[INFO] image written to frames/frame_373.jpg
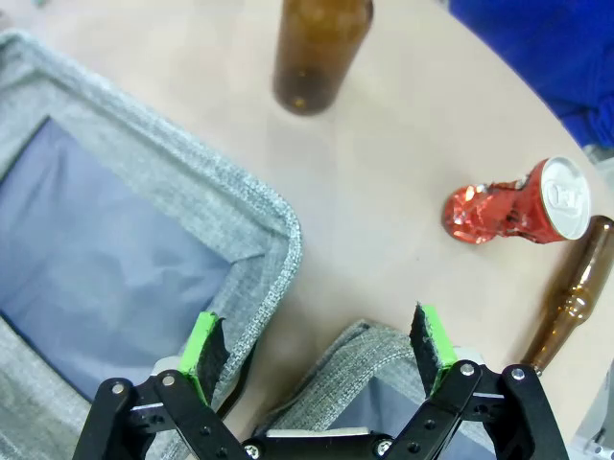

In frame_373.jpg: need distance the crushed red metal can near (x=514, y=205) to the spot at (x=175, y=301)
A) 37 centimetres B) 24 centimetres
B) 24 centimetres

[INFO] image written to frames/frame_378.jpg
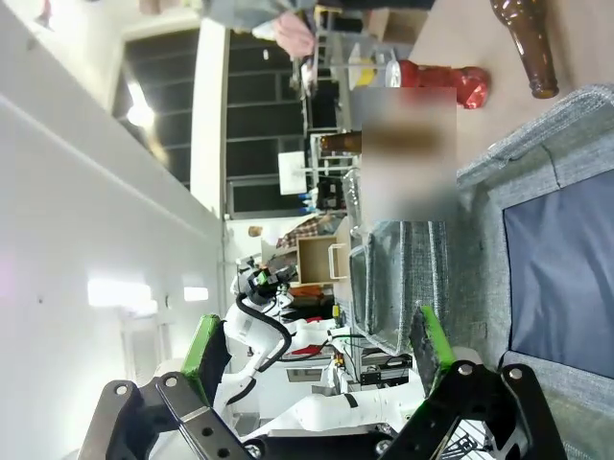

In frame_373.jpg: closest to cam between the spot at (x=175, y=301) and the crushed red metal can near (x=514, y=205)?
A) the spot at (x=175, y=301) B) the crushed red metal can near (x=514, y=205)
B) the crushed red metal can near (x=514, y=205)

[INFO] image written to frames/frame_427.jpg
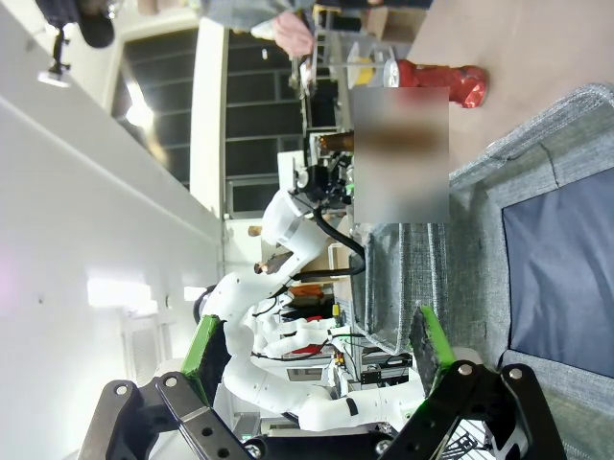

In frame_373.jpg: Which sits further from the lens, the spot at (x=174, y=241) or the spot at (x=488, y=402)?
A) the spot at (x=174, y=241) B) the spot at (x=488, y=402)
A) the spot at (x=174, y=241)

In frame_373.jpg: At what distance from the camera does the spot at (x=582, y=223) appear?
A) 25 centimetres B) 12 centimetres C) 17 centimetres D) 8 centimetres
C) 17 centimetres

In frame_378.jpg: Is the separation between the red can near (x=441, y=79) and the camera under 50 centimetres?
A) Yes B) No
A) Yes

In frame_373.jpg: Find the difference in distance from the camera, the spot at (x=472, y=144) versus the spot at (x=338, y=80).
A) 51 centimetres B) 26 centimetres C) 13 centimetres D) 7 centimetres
D) 7 centimetres

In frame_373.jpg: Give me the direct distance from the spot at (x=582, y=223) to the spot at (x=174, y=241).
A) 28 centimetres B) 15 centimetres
A) 28 centimetres

